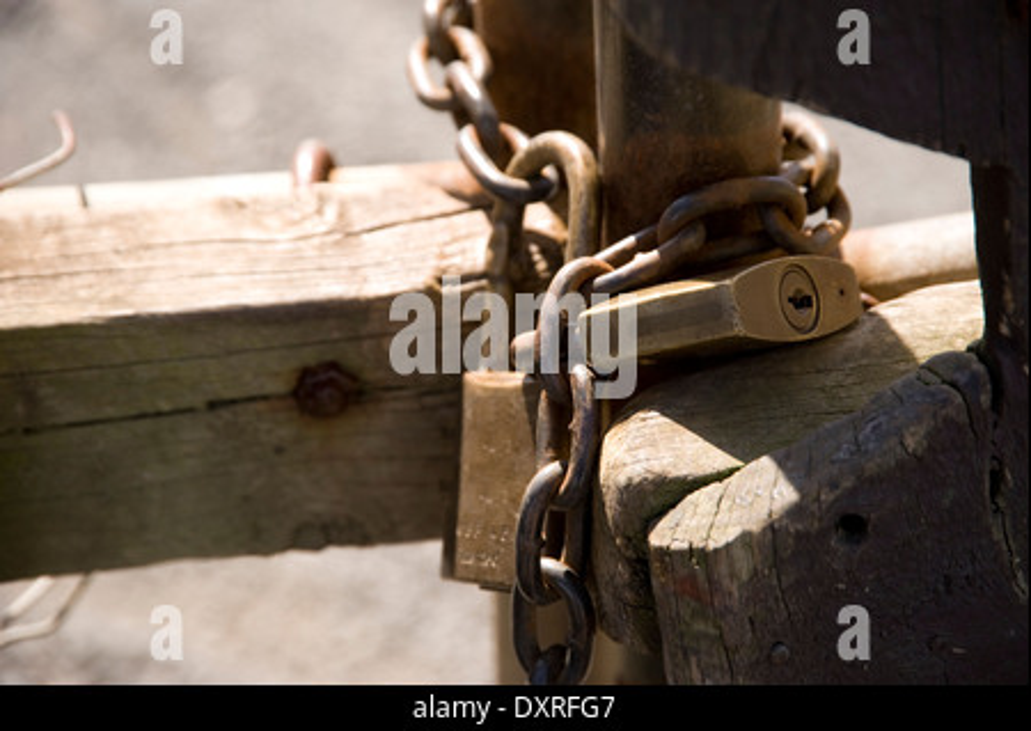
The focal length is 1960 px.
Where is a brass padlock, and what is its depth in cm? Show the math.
Location: (727, 312)
Opposite edges: (580, 338), (858, 287)
Apparent size = √((858 − 580)² + (338 − 287)²) = 283 px
True size ≈ 5.7 cm
Depth = focal length × true size ÷ apparent size = 1960 × 5.7 ÷ 283 = 39.5 cm
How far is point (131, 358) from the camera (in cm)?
45.4
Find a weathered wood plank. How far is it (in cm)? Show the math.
Location: (748, 429)
Opposite edges: (592, 544), (977, 283)
Apparent size = √((977 − 592)² + (544 − 283)²) = 465 px
True size ≈ 9.3 cm
Depth = focal length × true size ÷ apparent size = 1960 × 9.3 ÷ 465 = 39.2 cm
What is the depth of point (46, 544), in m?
0.47
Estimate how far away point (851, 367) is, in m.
0.39
